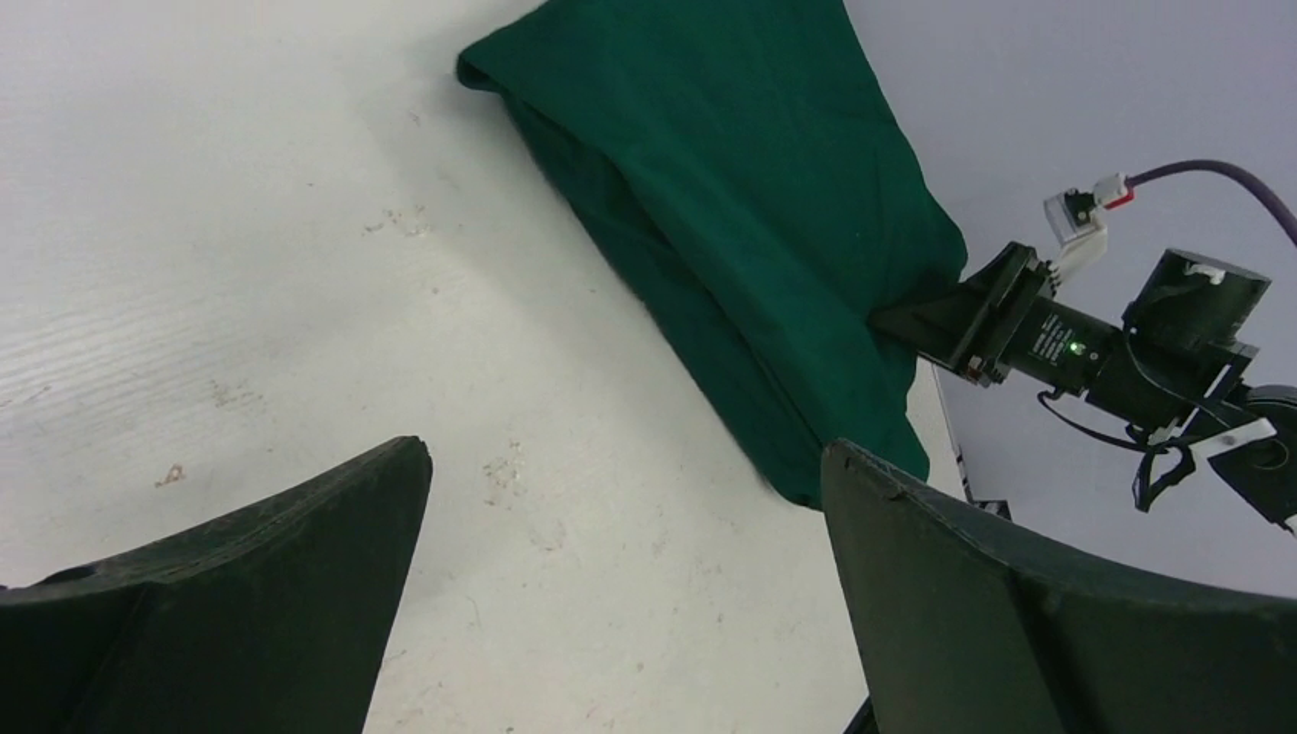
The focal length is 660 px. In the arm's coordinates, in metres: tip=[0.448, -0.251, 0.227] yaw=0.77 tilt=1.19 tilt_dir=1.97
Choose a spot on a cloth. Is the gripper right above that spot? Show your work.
Cloth: pixel (699, 113)
Going straight down, the gripper lands at: (323, 463)
Gap right in the picture ≈ 0.161 m
Gap up in the picture ≈ 0.203 m
Picture right, in the arm's axes = (cos(yaw), sin(yaw)) = (cos(0.77), sin(0.77)) = (0.718, 0.696)
Picture up, in the arm's axes = (-sin(yaw), cos(yaw)) = (-0.696, 0.718)
Move = gap right * picture right + gap up * picture up = 0.161 * (0.718, 0.696) + 0.203 * (-0.696, 0.718) = (-0.026, 0.258) m
Target = tip + move = (0.448, -0.251) + (-0.026, 0.258) = (0.422, 0.007) m
Distance to move = sqrt((-0.026)^2 + 0.258^2) = 0.259 m
Lined up (within 0.02 m)? 0.259 >= 0.02, so no
